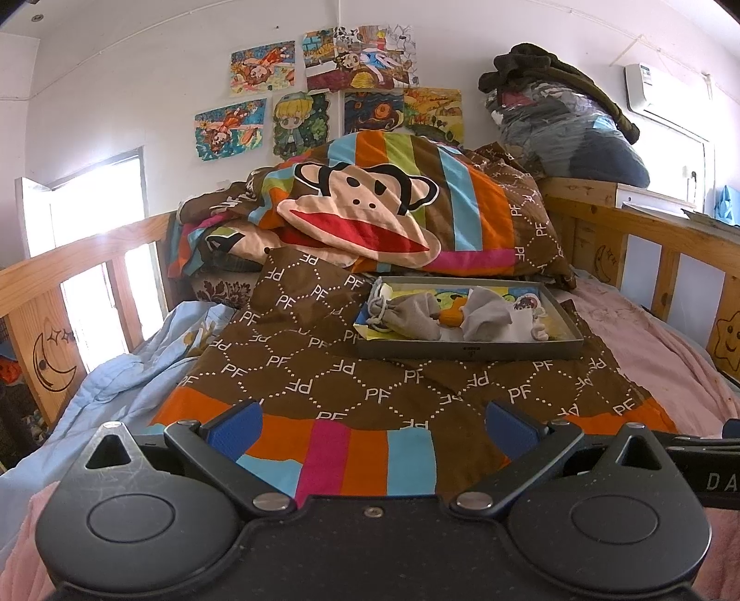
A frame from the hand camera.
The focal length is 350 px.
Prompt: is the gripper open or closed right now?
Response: it's open.

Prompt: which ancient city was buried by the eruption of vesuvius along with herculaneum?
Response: it was pompeii.

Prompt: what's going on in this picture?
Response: a gripper is facing a wooden bed with colourful bedding, a tray of small items on top and bright drawings taped to the wall behind.

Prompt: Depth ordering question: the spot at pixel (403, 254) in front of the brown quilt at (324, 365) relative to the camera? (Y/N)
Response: N

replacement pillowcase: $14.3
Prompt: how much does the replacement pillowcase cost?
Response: it costs $14.3.

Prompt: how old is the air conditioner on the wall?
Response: can't tell from a photo.

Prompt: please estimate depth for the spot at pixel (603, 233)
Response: ~76.8cm

